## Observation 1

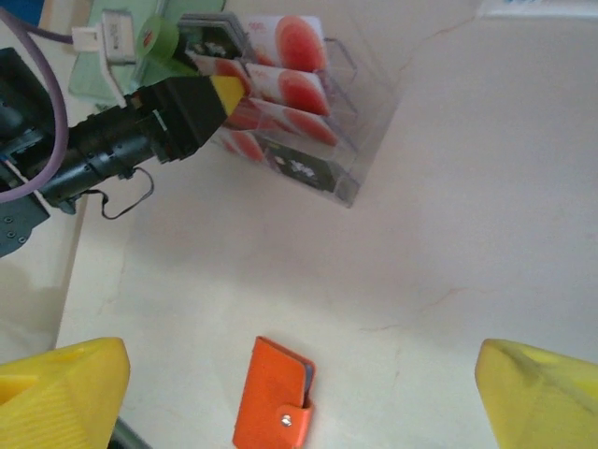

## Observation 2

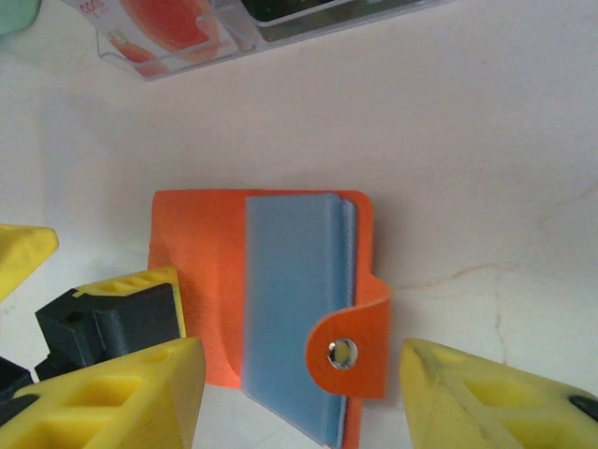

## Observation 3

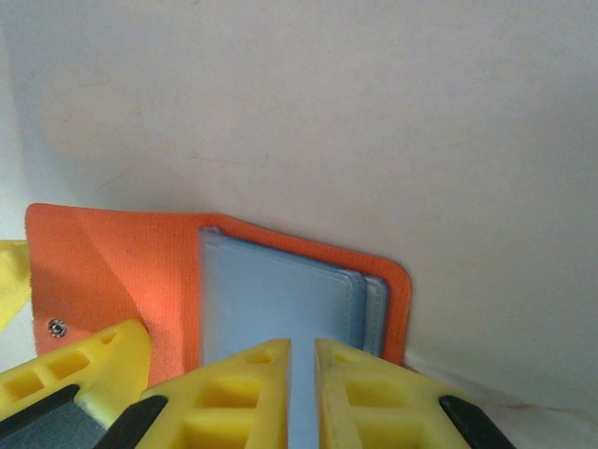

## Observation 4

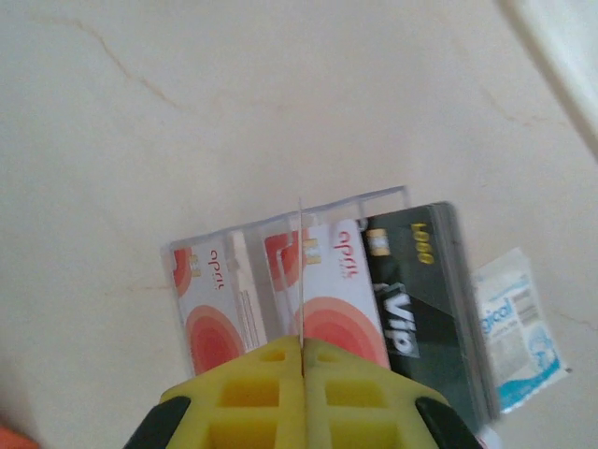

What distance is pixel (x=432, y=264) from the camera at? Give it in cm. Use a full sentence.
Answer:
The distance between the camera and pixel (x=432, y=264) comes out to 13.5 cm.
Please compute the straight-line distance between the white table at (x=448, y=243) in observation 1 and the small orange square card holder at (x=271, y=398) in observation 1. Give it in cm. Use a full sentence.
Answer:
From the white table at (x=448, y=243) in observation 1 to the small orange square card holder at (x=271, y=398) in observation 1 it is 20.4 cm.
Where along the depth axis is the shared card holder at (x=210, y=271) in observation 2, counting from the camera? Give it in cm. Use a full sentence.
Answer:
Looking through the camera, the shared card holder at (x=210, y=271) in observation 2 is about 18.9 cm away.
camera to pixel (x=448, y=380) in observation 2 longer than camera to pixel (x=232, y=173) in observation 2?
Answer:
no
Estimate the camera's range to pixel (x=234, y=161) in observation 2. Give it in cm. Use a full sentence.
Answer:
The camera is separated from pixel (x=234, y=161) in observation 2 by 19.7 cm.
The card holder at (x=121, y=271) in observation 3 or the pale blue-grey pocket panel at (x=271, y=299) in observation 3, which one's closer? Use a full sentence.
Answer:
Of the pale blue-grey pocket panel at (x=271, y=299) in observation 3 and the card holder at (x=121, y=271) in observation 3, the lower depth value goes to the pale blue-grey pocket panel.
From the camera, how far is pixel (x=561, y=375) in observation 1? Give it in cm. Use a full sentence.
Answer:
Looking through the camera, pixel (x=561, y=375) in observation 1 is about 7.1 cm away.
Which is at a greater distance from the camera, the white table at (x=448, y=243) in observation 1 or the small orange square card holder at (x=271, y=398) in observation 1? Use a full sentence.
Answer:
Of the pair the white table at (x=448, y=243) in observation 1 and the small orange square card holder at (x=271, y=398) in observation 1, the one farther out is the small orange square card holder.
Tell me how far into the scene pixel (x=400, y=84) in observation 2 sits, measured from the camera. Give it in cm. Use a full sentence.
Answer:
Looking through the camera, pixel (x=400, y=84) in observation 2 is about 14.4 cm away.
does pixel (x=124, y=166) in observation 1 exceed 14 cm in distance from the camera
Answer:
yes
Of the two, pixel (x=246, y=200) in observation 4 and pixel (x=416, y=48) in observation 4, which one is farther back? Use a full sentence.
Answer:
Measured from the camera, the farther of pixel (x=246, y=200) in observation 4 and pixel (x=416, y=48) in observation 4 is pixel (x=416, y=48) in observation 4.
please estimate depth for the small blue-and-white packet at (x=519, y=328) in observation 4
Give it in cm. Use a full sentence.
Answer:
Seen from the camera, the small blue-and-white packet at (x=519, y=328) in observation 4 lies at a depth of 28.6 cm.
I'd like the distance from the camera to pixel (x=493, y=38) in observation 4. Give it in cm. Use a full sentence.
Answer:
In camera coordinates, pixel (x=493, y=38) in observation 4 has a depth of 31.0 cm.
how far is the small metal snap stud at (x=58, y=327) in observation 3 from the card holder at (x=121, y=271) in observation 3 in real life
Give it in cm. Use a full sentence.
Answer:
The small metal snap stud at (x=58, y=327) in observation 3 lies at a distance from the card holder at (x=121, y=271) in observation 3 of about 4.6 cm.
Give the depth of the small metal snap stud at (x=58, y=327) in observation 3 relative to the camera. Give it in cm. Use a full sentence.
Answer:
The image puts the small metal snap stud at (x=58, y=327) in observation 3 at a depth of 15.5 cm.
